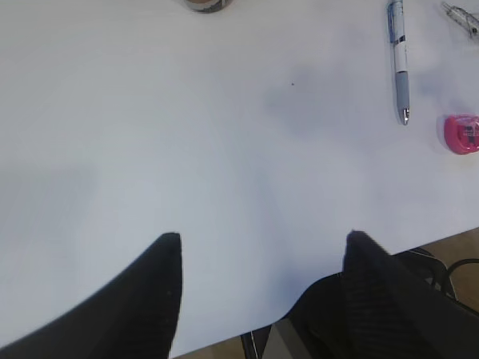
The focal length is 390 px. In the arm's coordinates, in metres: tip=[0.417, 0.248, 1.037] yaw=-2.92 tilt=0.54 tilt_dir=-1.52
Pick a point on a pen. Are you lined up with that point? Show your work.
Pen: at (395, 9)
Going straight down, the gripper lands at: (232, 232)
Gap right in the image ≈ 0.168 m
Gap up in the image ≈ 0.234 m
Image right, in the arm's axes = (cos(yaw), sin(yaw)) = (cos(-2.92), sin(-2.92)) = (-0.976, -0.220)
Image up, in the arm's axes = (-sin(yaw), cos(yaw)) = (0.220, -0.976)
Move = gap right × image right + gap up × image up = 0.168 × (-0.976, -0.220) + 0.234 × (0.220, -0.976) = (-0.112, -0.265) m
New position = tip + move = (0.417, 0.248) + (-0.112, -0.265) = (0.305, -0.017) m
Distance to move = √((-0.112)² + (-0.265)²) = 0.288 m
Lined up (within 0.02 m)? 0.288 ≥ 0.02, so no
